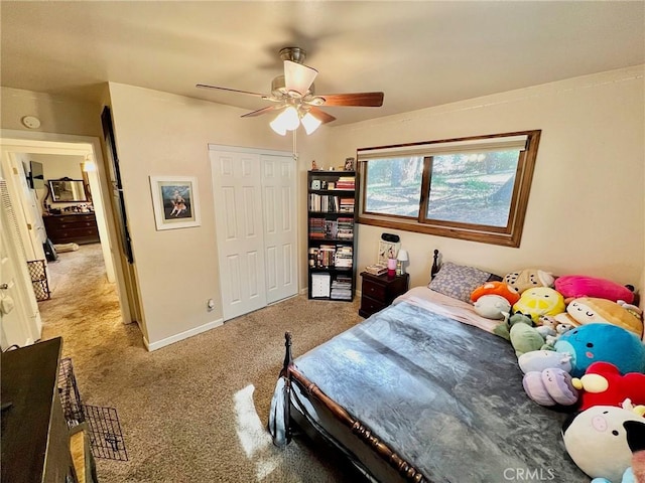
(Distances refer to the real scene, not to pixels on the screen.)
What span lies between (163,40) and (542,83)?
8.95 ft

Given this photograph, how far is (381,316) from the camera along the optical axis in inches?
85.0

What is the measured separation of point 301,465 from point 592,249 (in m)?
2.64

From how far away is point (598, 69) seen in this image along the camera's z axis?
180 centimetres

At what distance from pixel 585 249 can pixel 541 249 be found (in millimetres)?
266

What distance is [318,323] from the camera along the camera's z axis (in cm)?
305

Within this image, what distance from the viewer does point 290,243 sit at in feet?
11.9

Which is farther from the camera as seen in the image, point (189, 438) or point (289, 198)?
point (289, 198)

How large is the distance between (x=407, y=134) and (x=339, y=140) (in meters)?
1.06

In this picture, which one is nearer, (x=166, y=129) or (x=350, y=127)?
(x=166, y=129)

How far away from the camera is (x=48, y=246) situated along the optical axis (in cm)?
539

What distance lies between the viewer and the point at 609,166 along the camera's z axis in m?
1.91

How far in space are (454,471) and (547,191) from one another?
224 cm

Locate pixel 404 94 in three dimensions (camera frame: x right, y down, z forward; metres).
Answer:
(0.75, -1.35, 2.35)

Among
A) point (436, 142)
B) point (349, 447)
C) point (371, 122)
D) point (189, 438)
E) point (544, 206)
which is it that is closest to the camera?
point (349, 447)

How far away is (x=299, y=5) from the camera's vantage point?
1169 millimetres

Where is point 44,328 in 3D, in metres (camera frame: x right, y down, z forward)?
(-3.13, 0.98, 2.90)

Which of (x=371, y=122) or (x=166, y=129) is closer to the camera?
(x=166, y=129)

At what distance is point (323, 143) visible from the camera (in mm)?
3756

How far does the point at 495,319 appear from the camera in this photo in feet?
6.87

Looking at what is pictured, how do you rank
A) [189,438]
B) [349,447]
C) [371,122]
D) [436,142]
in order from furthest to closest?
[371,122]
[436,142]
[189,438]
[349,447]

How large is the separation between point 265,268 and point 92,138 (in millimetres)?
2218

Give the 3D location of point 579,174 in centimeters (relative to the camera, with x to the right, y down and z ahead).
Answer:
(202, -53, 202)
